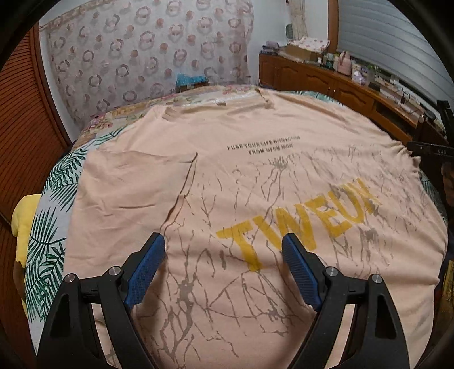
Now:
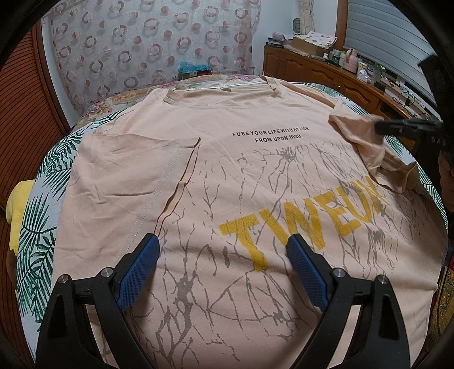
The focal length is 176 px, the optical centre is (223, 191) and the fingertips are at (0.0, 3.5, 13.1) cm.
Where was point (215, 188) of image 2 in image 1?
[212, 199]
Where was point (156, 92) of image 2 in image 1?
[155, 109]
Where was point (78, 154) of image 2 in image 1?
[83, 170]
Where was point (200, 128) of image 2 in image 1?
[197, 143]
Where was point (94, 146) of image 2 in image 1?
[99, 162]
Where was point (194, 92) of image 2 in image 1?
[191, 108]
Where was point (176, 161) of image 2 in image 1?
[176, 175]
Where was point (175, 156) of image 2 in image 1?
[175, 171]
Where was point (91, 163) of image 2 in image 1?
[97, 178]
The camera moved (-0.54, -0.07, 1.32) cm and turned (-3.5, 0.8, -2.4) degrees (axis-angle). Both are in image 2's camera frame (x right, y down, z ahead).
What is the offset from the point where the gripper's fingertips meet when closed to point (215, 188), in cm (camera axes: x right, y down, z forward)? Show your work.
Match in image 1: (212, 199)
Lens distortion: small
Without the rotation = (212, 199) rotated by (3.5, -0.8, 2.4) degrees = (209, 188)
Disparity in x = 209 − 215 = -6 px, too small to triangulate
Estimated depth ≈ 14.1 cm
Right of the camera = (x − centre x) × depth / focal length = (215 − 223) × 14.1 / 176 = -0.6 cm
Down from the camera = (y − centre y) × depth / focal length = (188 − 191) × 14.1 / 176 = -0.2 cm
Offset = (right, down, depth) − fingertips = (-0.6, -0.2, 14.1) − (0.0, 3.5, 13.1) = (-0.6, -3.7, 1.0) cm
Would the fingertips close on that exact spot? no
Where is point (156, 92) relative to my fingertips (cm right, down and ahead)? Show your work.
Match in image 1: (155, 109)
Lens distortion: too large to triangulate
Estimated depth ≈ 24.6 cm
Right of the camera ≈ -11.2 cm
Down from the camera ≈ -16.8 cm
Offset = (right, down, depth) − fingertips = (-11.2, -16.8, 24.6) − (0.0, 3.5, 13.1) = (-11.2, -20.3, 11.5) cm
Would the fingertips close on that exact spot? no
